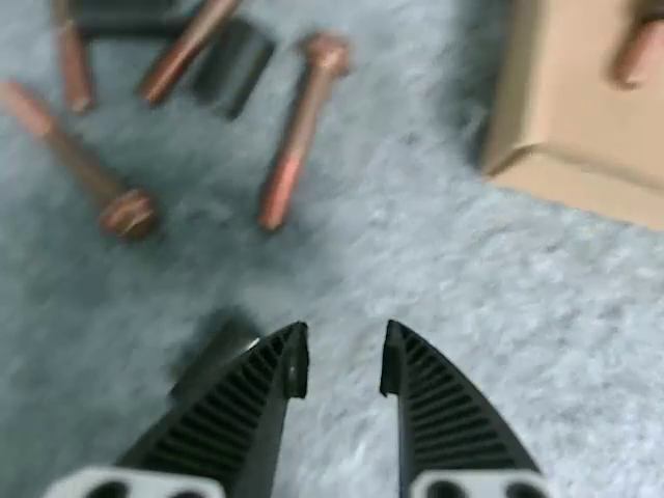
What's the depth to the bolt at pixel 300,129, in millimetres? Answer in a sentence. From the lens, the bolt at pixel 300,129 is about 168 millimetres away.
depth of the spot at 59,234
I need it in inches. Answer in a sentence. The distance between the lens and the spot at 59,234 is 6.6 inches.
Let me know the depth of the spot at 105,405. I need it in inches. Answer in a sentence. Along the camera's viewing axis, the spot at 105,405 is 6.5 inches out.
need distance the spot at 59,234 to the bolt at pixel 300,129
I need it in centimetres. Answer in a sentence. In the real scene, the spot at 59,234 and the bolt at pixel 300,129 are separated by 9.4 centimetres, point to point.
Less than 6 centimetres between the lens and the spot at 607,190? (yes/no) No.
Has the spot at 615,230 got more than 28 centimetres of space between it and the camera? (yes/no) No.
